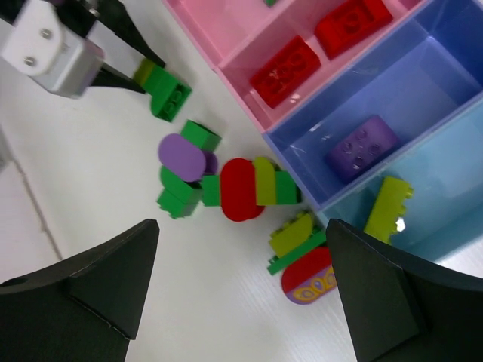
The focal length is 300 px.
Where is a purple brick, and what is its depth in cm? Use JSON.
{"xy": [362, 143], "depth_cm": 26.1}
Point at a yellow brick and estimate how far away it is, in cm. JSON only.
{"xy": [389, 207], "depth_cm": 24.1}
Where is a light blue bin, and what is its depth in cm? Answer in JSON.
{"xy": [438, 188], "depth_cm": 25.5}
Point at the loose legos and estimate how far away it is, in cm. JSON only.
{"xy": [249, 188], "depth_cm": 28.8}
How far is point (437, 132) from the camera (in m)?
0.199
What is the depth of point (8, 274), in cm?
44.6
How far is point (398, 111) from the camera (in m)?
0.268
